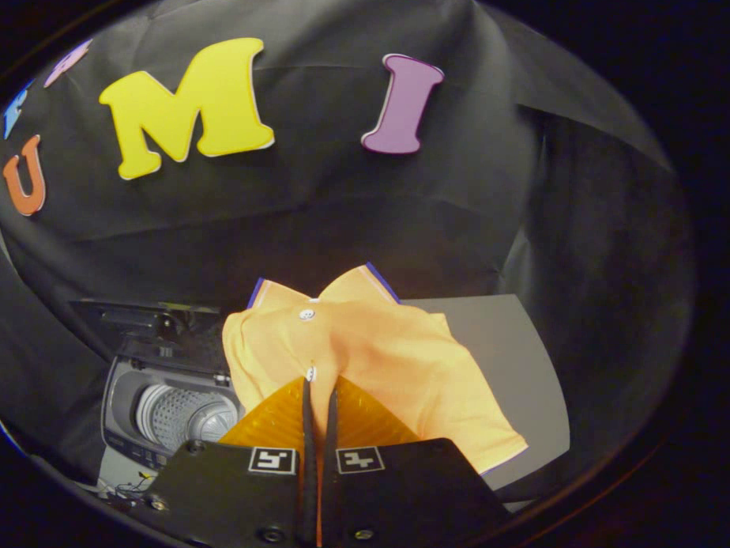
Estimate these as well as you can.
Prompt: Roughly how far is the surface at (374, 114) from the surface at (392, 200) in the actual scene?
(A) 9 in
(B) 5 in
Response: A

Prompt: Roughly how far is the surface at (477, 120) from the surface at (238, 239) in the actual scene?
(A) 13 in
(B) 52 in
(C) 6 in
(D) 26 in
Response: D

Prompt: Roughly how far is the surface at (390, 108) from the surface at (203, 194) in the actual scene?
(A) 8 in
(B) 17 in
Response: B

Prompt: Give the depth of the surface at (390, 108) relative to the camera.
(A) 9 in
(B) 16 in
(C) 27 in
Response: B

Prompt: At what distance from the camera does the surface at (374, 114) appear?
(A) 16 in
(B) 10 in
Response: A

